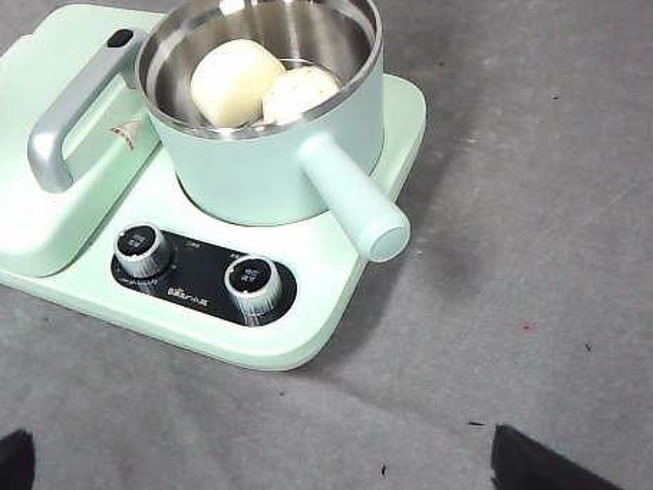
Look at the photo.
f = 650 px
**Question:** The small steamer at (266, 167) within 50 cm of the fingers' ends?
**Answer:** Yes.

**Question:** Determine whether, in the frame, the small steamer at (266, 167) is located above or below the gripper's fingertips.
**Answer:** Above.

